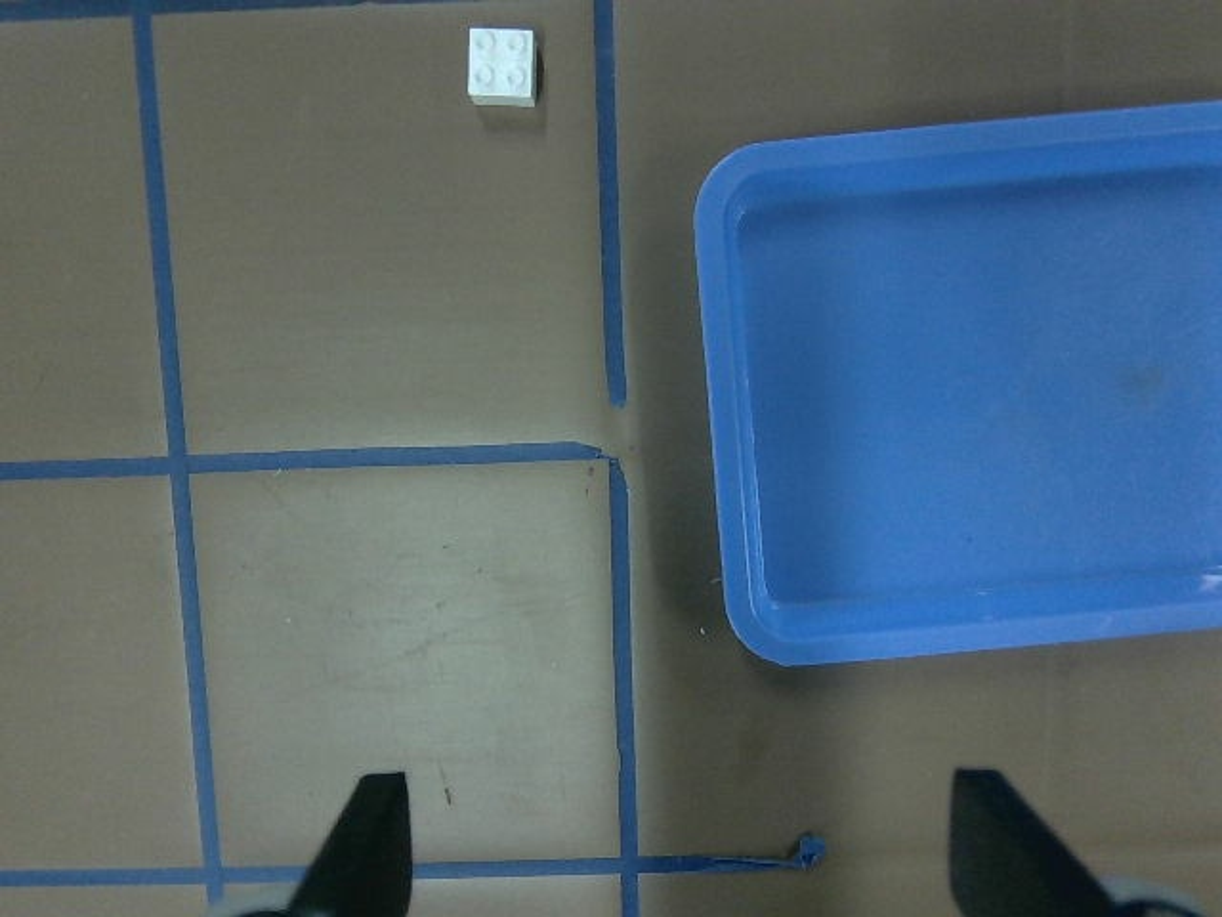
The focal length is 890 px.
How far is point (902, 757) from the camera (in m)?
0.499
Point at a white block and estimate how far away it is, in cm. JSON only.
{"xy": [499, 62], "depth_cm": 44.6}
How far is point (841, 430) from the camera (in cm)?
47.9
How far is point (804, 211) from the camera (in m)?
0.467
